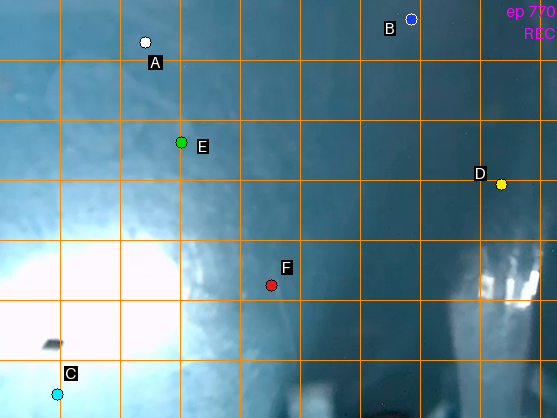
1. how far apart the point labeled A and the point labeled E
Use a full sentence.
As the crow flies, the point labeled A to the point labeled E is 0.013 m.
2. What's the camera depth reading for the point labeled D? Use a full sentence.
From the viewpoint of this photo, the point labeled D is 0.070 m away.
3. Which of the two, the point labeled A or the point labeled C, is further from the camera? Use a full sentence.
Of the point labeled A and the point labeled C, the more distant from the viewpoint is the point labeled C.
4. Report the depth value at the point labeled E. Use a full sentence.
The image puts the point labeled E at a depth of 0.072 m.
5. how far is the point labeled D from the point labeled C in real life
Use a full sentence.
The segment joining the point labeled C and the point labeled D has a length of 0.076 m.
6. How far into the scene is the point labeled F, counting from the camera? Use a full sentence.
From the viewpoint of this photo, the point labeled F is 0.082 m away.
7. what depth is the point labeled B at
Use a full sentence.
Along the camera's viewing axis, the point labeled B is 0.062 m out.
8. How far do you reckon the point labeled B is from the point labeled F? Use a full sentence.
The point labeled F lies at a distance from the point labeled B of about 0.042 m.
